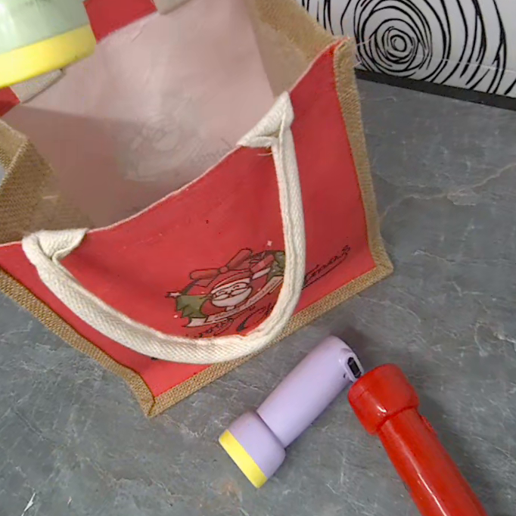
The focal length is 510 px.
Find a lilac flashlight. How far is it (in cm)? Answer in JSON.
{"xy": [256, 440], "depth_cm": 37.1}
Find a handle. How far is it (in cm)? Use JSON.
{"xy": [49, 245], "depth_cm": 25.9}
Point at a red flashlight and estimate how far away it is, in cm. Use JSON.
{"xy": [382, 396], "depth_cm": 36.0}
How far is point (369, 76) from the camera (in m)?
0.615
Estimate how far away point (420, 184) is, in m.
0.497
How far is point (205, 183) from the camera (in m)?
0.264
